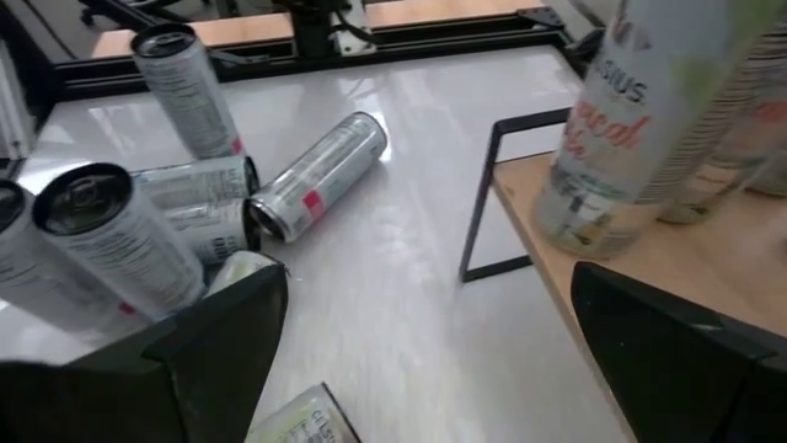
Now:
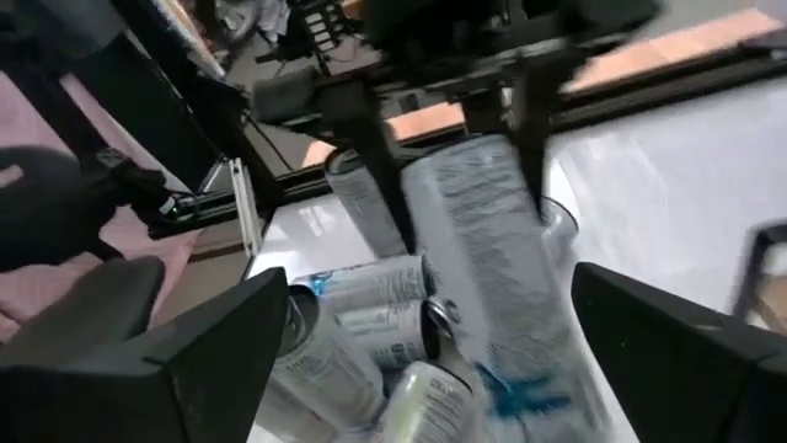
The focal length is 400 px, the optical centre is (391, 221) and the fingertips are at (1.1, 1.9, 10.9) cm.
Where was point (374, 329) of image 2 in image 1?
[193, 224]
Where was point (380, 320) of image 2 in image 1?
[199, 216]
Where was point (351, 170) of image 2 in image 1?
[169, 55]
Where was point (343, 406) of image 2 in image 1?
[159, 293]
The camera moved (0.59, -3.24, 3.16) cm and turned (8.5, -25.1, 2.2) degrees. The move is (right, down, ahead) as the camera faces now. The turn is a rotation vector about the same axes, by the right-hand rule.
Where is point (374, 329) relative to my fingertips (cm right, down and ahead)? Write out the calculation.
Match in image 1: (193, 224)
Lens distortion: small
With the camera's turn undone = (193, 224) rotated by (-8.5, 25.1, -2.2) degrees = (383, 285)
Shift in y = 285 - 329 = -44 px
Pixels from centre = 285 - 221 = 64 px
Depth = (focal length × move down - pixels from centre × move ahead) / shift = (400 × (-3.24) - 64 × 3.16) / (-44) = (-1296 - 202.24) / (-44) = -1498.24 / (-44) = 34.1 cm
Right of the camera = (x - centre x) × depth / focal length = (374 - 391) × 34.1 / 400 = -1.4 cm
Down from the camera = (y - centre y) × depth / focal length = (329 - 221) × 34.1 / 400 = 9.2 cm
Offset = (right, down, depth) - fingertips = (-1.4, 9.2, 34.1) - (1.1, 1.9, 10.9) = (-2.5, 7.3, 23.2) cm
Is that point where the fingertips would close? no
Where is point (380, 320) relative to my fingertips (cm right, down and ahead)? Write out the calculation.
Match in image 1: (199, 216)
Lens distortion: small
With the camera's turn undone = (199, 216) rotated by (-8.5, 25.1, -2.2) degrees = (388, 278)
Shift in y = 278 - 320 = -42 px
Pixels from centre = 278 - 221 = 57 px
Depth = (focal length × move down - pixels from centre × move ahead) / shift = (400 × (-3.24) - 57 × 3.16) / (-42) = (-1296 - 180.12) / (-42) = -1476.12 / (-42) = 35.1 cm
Right of the camera = (x - centre x) × depth / focal length = (380 - 391) × 35.1 / 400 = -1.0 cm
Down from the camera = (y - centre y) × depth / focal length = (320 - 221) × 35.1 / 400 = 8.7 cm
Offset = (right, down, depth) - fingertips = (-1.0, 8.7, 35.1) - (1.1, 1.9, 10.9) = (-2.1, 6.8, 24.2) cm
Is that point where the fingertips would close? no
